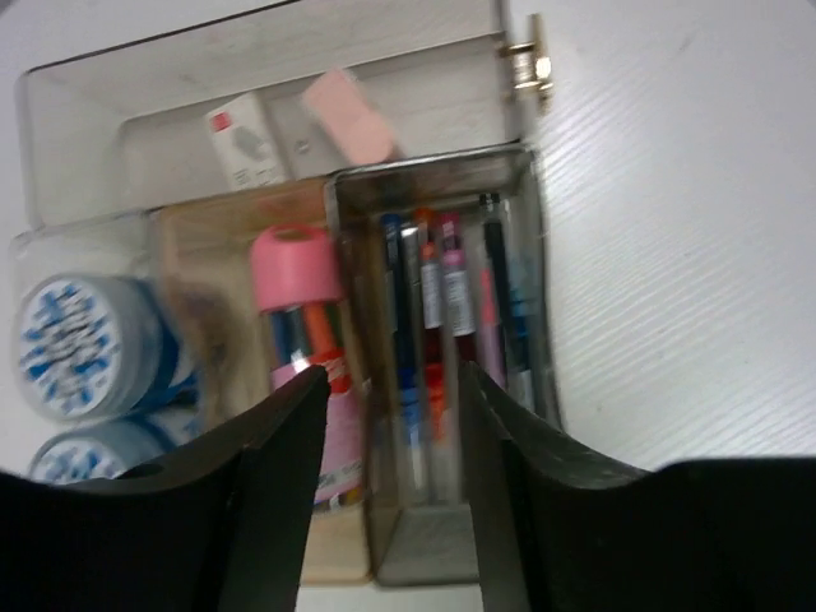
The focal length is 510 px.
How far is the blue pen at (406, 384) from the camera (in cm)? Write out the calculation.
Actual size ≈ 14.1 cm
Edges: (390, 214), (417, 497)
Size in the image = √((417 - 390)² + (497 - 214)²) = 284 px
Depth = focal length · actual size / size in the image = 510 · 14.1 / 284 = 25.3 cm
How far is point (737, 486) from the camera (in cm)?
3.2
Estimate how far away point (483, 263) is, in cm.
24.6
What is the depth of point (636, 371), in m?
0.233
